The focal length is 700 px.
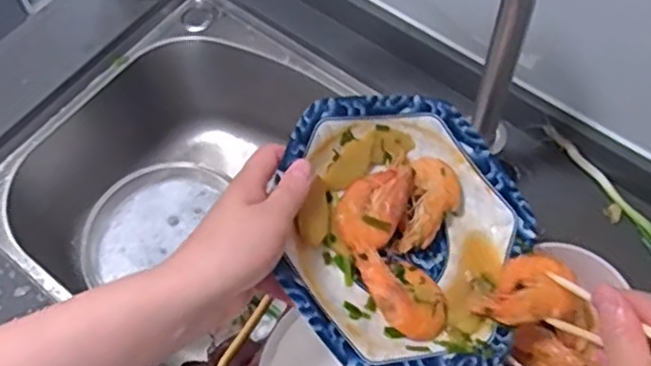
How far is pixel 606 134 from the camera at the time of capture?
67.5 centimetres

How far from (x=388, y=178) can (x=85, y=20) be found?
0.481 metres

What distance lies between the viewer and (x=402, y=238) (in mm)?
519

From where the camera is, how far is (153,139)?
0.913m

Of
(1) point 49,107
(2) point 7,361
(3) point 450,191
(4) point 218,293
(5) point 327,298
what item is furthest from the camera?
(1) point 49,107

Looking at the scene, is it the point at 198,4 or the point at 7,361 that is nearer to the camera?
the point at 7,361

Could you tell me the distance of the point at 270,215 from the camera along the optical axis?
1.423ft

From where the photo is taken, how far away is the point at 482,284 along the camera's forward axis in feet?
1.742

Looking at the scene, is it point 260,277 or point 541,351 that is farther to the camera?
point 541,351

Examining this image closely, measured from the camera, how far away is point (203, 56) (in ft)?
2.808

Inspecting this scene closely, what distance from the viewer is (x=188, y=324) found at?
0.408 metres

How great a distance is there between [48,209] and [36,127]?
13.8 cm

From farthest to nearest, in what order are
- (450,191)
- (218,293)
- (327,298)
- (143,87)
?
(143,87) → (450,191) → (327,298) → (218,293)

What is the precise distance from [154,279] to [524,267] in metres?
0.277

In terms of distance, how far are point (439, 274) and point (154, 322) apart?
229 millimetres

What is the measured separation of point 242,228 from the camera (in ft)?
1.373

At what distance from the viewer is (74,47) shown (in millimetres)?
802

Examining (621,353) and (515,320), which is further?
(515,320)

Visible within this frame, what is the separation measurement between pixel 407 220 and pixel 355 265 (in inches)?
2.38

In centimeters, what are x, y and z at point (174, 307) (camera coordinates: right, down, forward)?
(-8.7, 7.1, 39.6)

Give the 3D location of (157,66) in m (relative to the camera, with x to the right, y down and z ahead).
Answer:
(-0.205, -0.143, 0.844)

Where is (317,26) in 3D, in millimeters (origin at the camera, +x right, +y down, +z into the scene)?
(-9, -182, 809)

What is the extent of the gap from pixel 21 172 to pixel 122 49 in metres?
0.185
